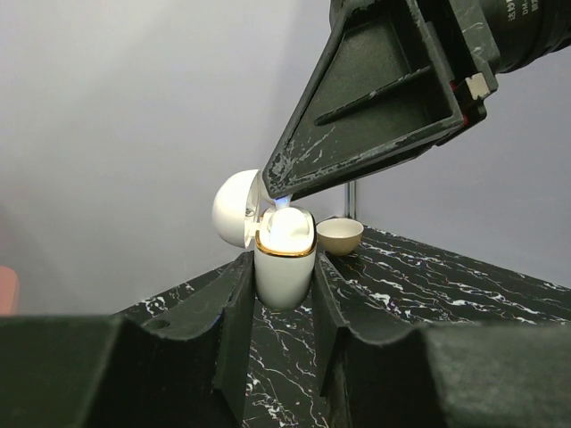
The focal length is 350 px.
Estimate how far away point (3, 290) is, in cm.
43.5
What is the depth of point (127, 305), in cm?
71.4
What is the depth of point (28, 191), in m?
0.553
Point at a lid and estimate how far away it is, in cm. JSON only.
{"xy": [236, 201], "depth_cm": 11.9}
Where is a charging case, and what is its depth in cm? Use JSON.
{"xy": [282, 234], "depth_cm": 12.1}
